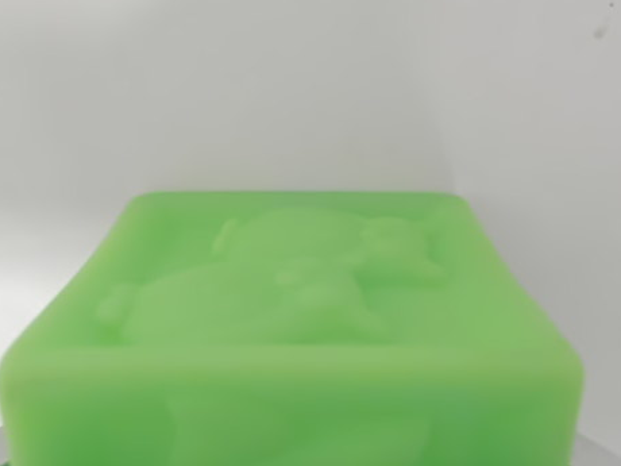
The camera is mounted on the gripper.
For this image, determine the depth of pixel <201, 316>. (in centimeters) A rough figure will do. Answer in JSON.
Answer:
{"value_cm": 8}
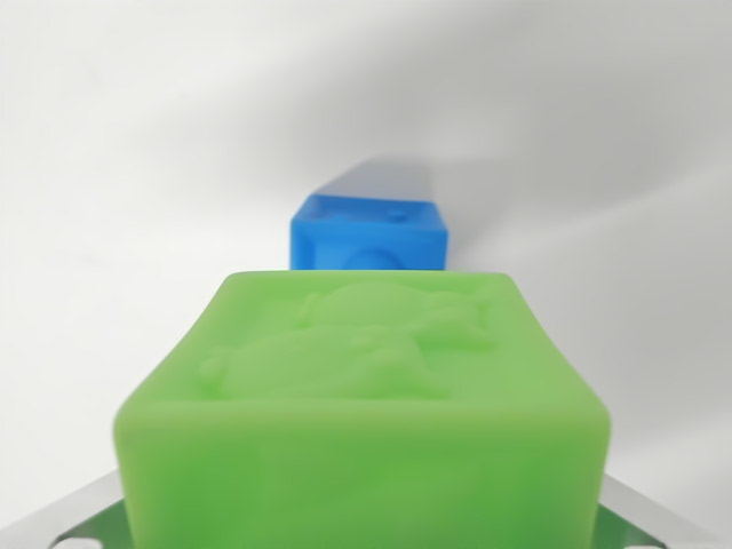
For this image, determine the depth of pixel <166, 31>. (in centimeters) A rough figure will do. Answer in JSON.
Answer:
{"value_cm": 22}
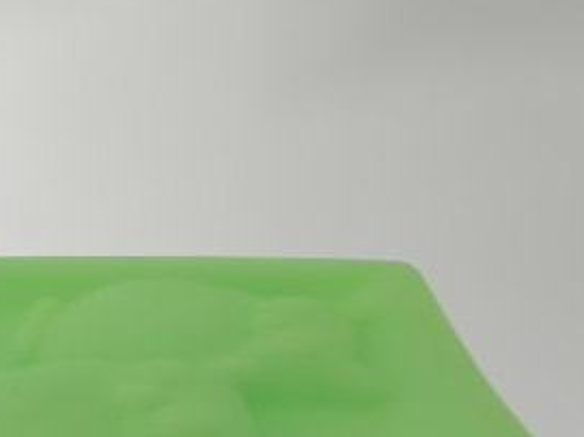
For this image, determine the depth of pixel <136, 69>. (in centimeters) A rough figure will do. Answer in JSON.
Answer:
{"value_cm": 22}
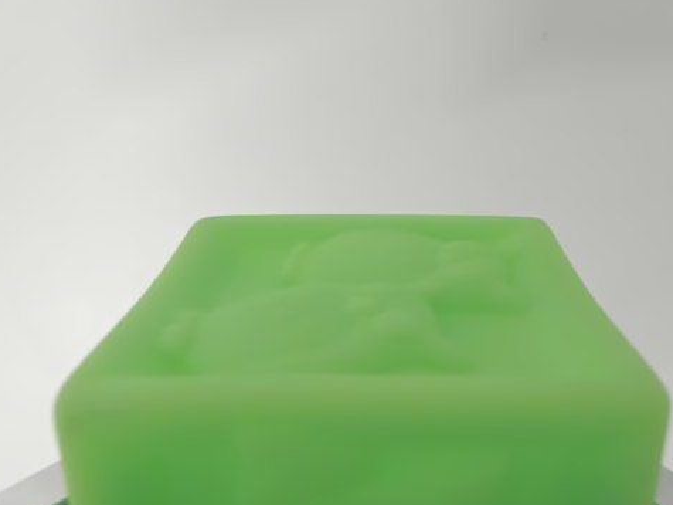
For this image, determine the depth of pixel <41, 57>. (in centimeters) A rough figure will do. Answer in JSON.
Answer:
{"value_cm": 22}
